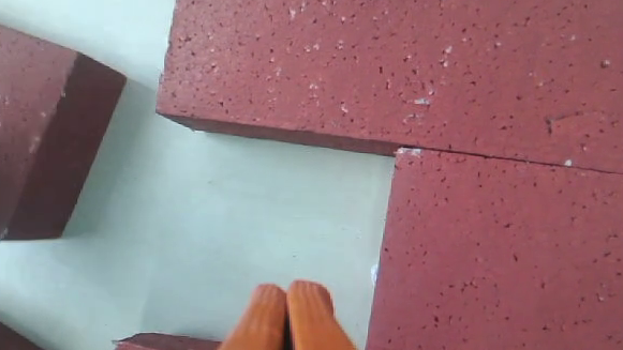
Robot, how far are your fingertips from the brick @ (31, 102), in m? Just the number.
Answer: 0.24
